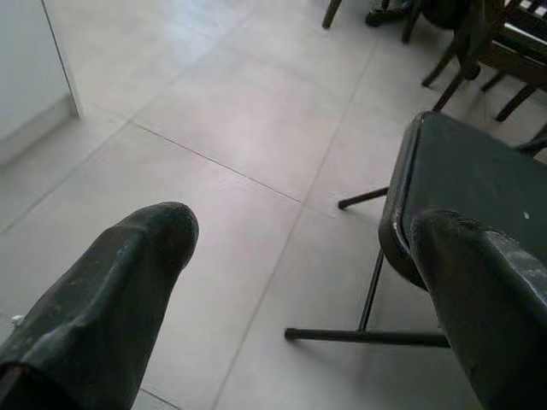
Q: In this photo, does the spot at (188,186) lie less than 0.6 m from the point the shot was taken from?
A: No
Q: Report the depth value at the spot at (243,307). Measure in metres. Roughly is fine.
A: 0.79 m
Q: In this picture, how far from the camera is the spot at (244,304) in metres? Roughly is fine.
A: 0.79 m
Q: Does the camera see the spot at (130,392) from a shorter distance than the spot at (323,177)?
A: Yes
